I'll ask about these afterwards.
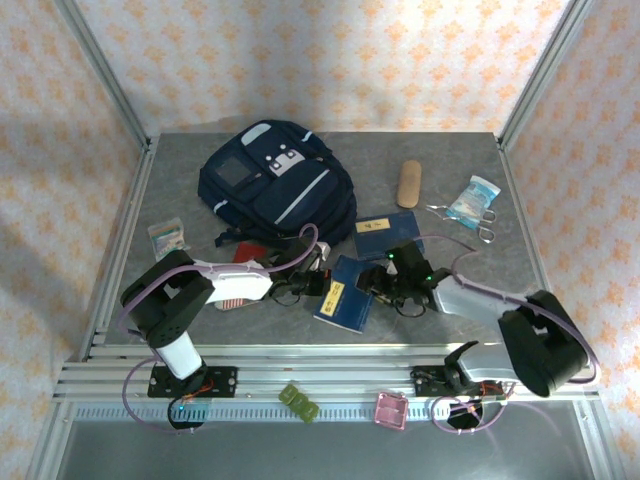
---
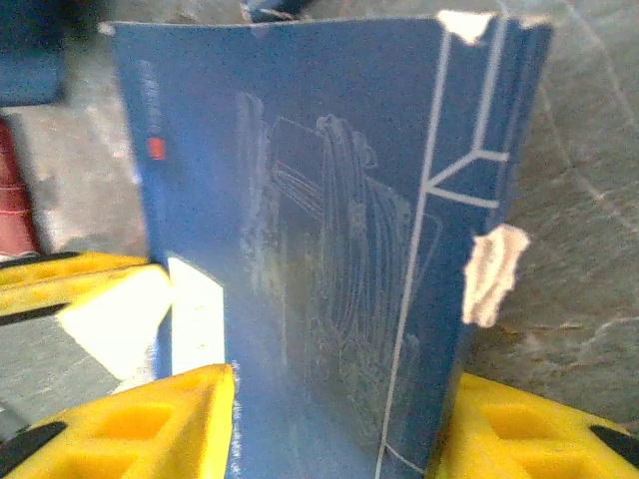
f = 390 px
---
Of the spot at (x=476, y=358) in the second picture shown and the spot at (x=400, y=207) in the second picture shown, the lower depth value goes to the spot at (x=400, y=207) in the second picture shown.
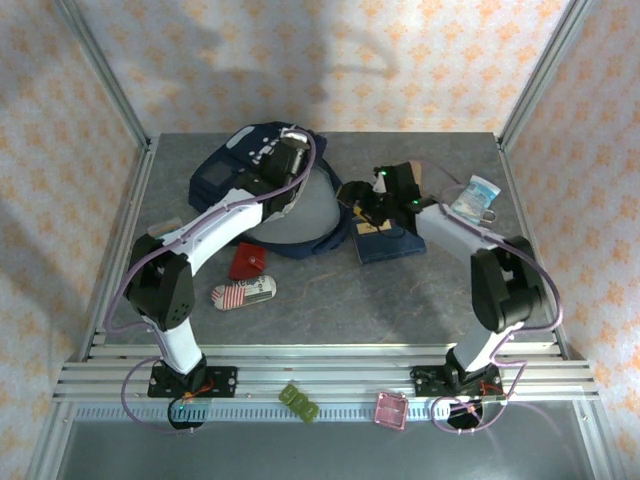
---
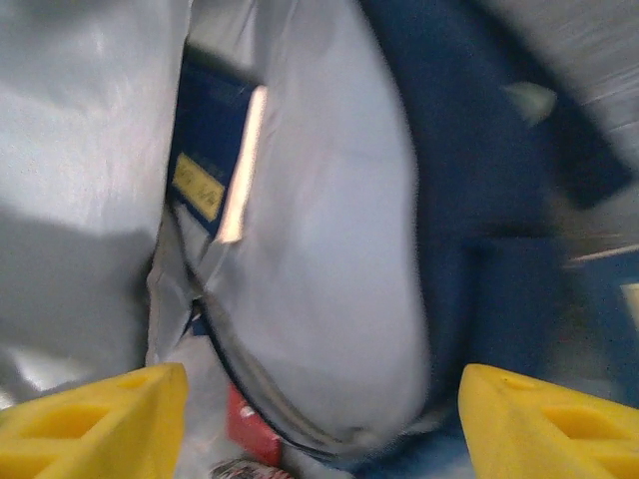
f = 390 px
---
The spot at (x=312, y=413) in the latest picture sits 0.226 m from the camera.
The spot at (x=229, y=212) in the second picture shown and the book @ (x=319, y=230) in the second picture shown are 0.038 m apart.
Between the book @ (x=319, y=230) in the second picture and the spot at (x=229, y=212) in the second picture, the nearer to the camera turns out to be the book @ (x=319, y=230) in the second picture.
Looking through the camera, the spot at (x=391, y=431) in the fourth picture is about 0.183 m away.
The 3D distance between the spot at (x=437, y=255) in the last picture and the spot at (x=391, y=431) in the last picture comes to 0.088 m.
